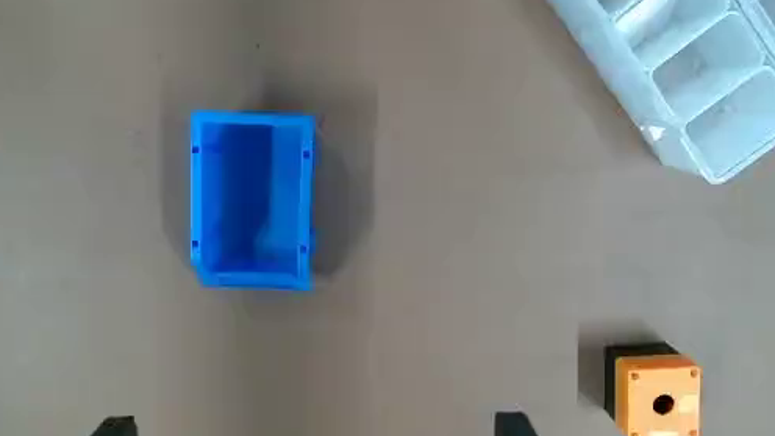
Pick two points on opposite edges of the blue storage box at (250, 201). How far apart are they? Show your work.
Physical size: about 11.2 cm
Edge pixels: (191, 201), (311, 201)
Apparent size = 311 - 191 = 120 px
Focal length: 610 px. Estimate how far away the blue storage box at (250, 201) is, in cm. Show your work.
Depth = focal length * physical size / apparent size = 610 * 11.2 / 120 = 56.9 cm
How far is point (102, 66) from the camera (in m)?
0.626
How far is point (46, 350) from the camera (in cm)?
67.6
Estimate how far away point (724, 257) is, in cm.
63.2
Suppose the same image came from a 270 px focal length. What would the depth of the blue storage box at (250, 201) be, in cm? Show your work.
Depth = focal length * physical size / apparent size = 270 * 11.2 / 120 = 25.2 cm
